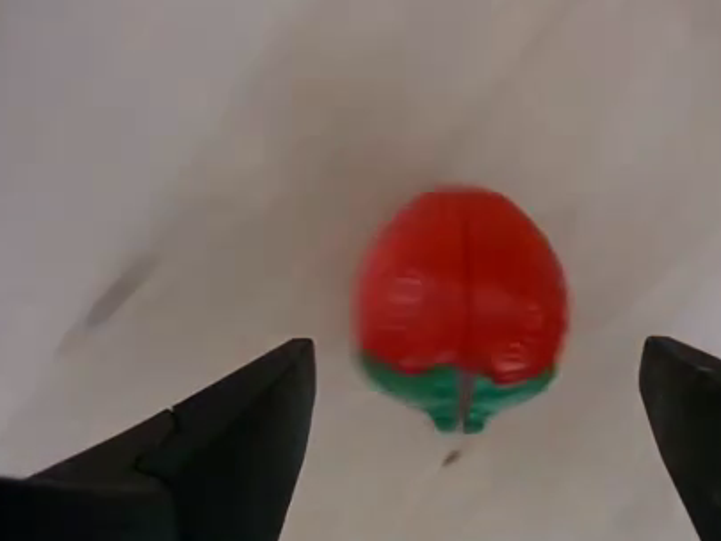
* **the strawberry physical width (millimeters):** 44
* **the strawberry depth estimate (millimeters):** 98
